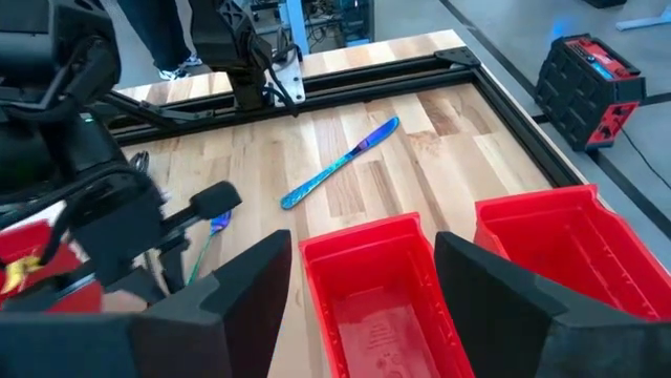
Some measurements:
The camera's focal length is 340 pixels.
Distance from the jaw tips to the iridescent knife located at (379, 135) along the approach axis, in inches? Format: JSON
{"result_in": 15.7}
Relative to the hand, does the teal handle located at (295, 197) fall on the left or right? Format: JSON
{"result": "left"}
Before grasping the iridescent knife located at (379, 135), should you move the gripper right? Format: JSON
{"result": true}
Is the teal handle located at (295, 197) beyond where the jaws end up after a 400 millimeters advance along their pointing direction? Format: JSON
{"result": false}
